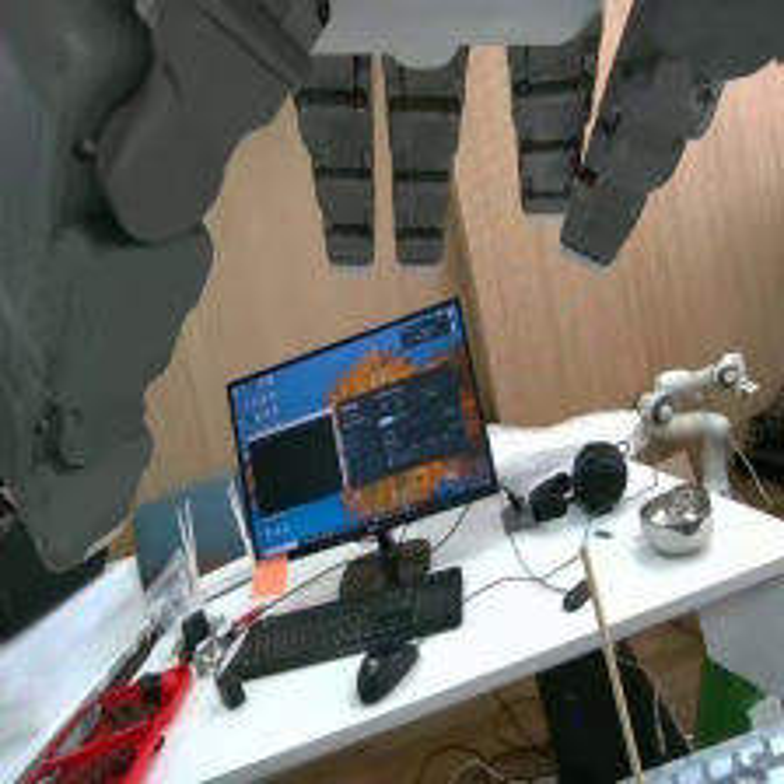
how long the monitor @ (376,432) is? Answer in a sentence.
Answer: That's around 54 centimeters.
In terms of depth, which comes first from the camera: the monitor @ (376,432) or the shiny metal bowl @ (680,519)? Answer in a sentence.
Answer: That would be the shiny metal bowl.
